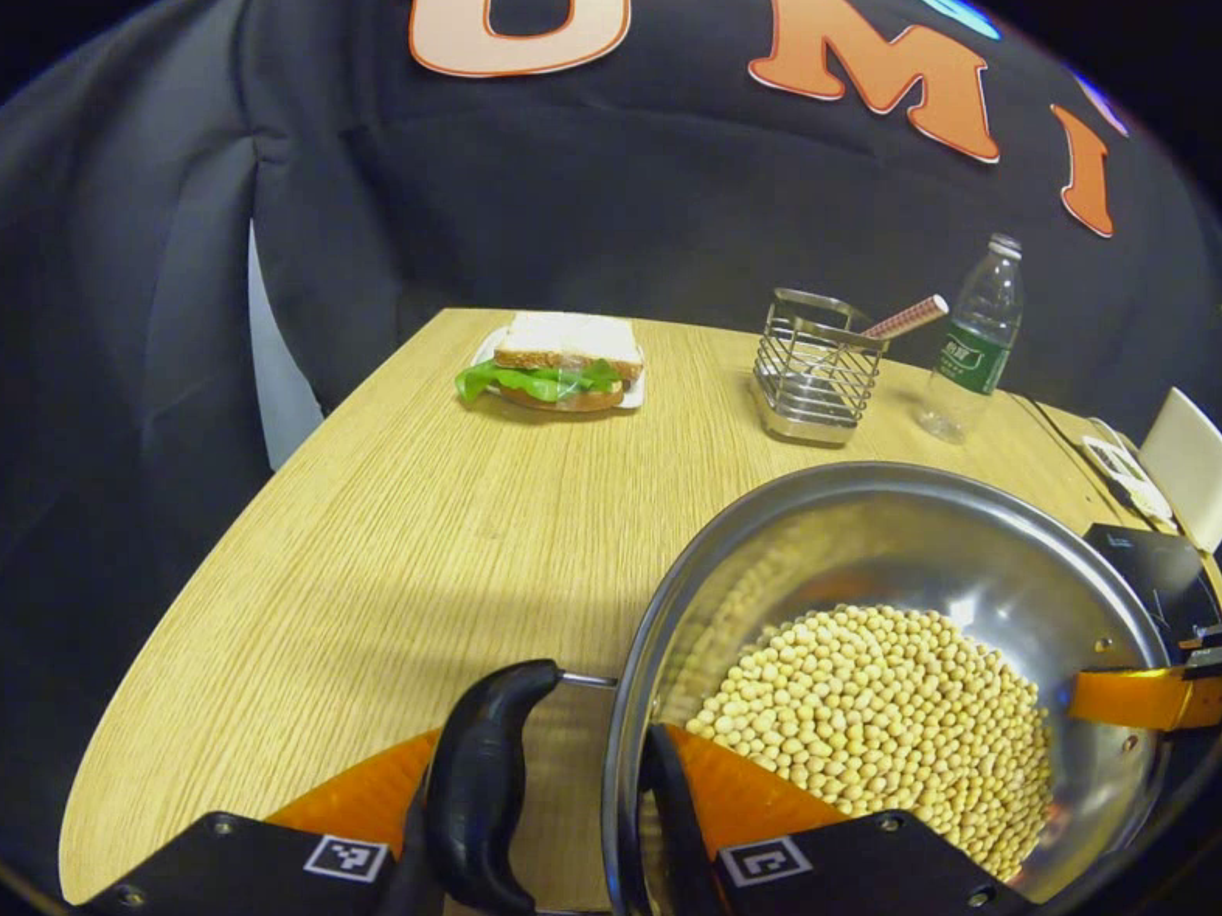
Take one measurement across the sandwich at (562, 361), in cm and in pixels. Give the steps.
True size ≈ 10.2 cm
Edges: (490, 355), (642, 369)
Size in the image = √((642 - 490)² + (369 - 355)²) = 153 px
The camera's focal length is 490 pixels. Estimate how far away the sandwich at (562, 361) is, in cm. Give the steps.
Depth = focal length · true size / size in the image = 490 · 10.2 / 153 = 32.7 cm
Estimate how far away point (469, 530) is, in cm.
24.1
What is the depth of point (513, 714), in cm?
11.0
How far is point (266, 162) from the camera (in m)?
0.376
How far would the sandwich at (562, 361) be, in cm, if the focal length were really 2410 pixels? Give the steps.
Depth = focal length · true size / size in the image = 2410 · 10.2 / 153 = 160.7 cm
